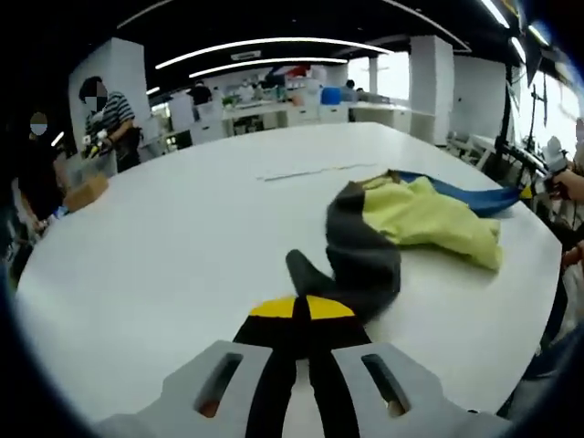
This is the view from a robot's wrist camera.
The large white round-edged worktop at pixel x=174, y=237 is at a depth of 0.30 m.
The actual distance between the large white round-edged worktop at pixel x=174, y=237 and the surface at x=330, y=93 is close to 2.57 m.
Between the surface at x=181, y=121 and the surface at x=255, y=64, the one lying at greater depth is the surface at x=255, y=64.
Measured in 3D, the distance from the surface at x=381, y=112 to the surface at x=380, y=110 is 0.06 m.
